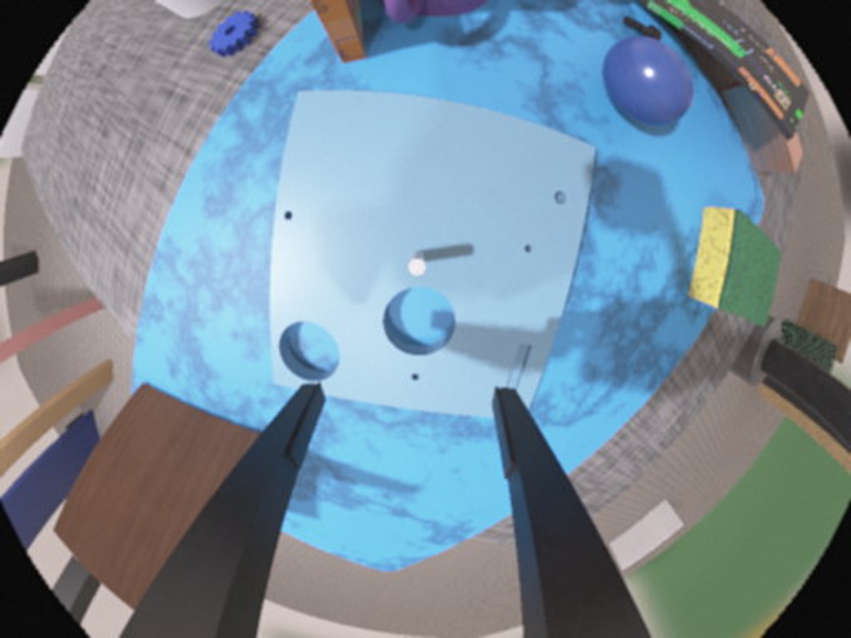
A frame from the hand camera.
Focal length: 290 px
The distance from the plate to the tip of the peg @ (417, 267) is 3.3 cm.
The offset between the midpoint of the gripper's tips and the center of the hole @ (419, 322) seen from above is 0.8 cm.
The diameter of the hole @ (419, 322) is 3.8 cm.
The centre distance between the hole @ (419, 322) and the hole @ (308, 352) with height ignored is 6.5 cm.
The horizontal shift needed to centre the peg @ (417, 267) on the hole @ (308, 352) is 8.0 cm.
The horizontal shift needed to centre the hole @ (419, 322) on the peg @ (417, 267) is 3.4 cm.
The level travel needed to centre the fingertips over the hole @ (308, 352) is 5.9 cm.
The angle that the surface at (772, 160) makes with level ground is 90 deg.
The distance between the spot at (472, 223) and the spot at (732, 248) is 18.8 cm.
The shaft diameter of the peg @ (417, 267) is 0.6 cm.
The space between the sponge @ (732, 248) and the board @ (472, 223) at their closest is 12.1 cm.
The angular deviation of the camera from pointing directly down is 19 deg.
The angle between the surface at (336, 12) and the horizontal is 90 deg.
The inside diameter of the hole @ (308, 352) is 3.8 cm.
